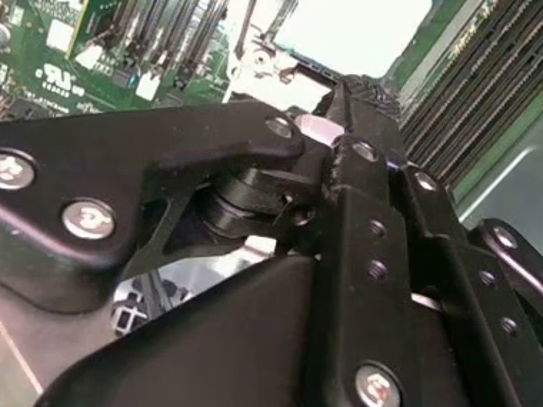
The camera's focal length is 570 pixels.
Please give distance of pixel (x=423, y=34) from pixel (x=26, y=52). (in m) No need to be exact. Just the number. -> 0.16
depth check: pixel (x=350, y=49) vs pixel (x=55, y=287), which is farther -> pixel (x=350, y=49)
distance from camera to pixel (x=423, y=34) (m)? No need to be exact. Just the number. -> 0.21
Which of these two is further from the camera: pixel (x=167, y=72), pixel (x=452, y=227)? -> pixel (x=167, y=72)
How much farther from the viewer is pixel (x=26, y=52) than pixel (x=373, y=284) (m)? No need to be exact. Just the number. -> 0.15
